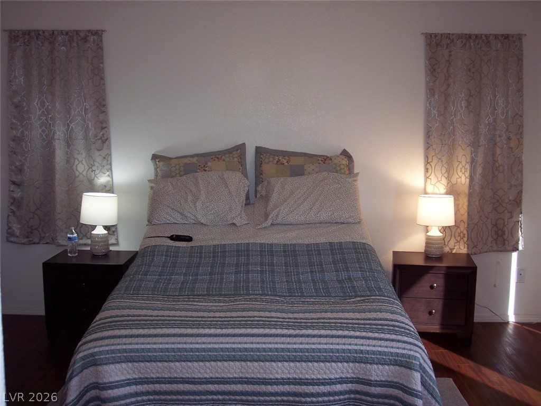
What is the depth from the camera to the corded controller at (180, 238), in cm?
400.9
